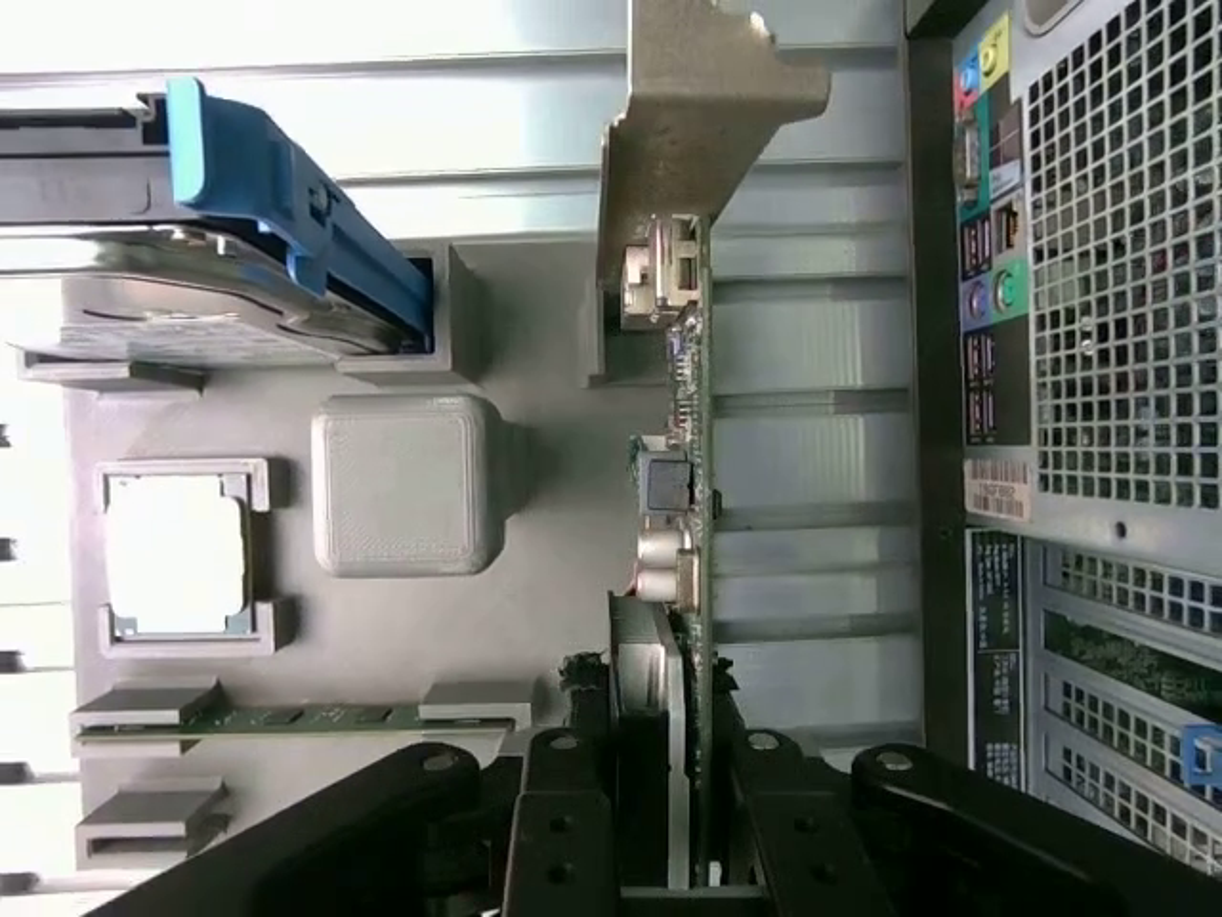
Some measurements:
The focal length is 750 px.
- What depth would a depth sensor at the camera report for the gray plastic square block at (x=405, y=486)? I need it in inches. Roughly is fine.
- 5 in
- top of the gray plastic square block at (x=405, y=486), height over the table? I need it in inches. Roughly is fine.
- 6 in
